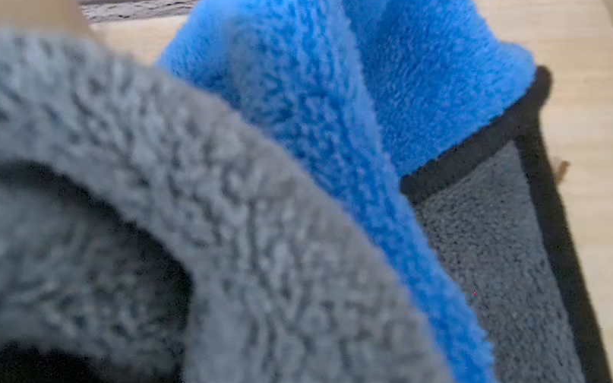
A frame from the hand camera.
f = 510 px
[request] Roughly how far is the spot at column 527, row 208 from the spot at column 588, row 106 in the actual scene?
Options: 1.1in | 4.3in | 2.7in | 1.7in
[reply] 2.7in
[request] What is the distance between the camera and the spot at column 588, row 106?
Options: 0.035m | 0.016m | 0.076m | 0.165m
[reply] 0.165m
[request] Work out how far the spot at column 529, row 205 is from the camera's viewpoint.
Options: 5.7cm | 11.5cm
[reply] 11.5cm
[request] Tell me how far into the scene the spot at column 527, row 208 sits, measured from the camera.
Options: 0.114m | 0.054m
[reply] 0.114m
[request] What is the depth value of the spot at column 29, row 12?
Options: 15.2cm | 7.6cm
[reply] 15.2cm
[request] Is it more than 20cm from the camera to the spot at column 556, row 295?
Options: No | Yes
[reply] No
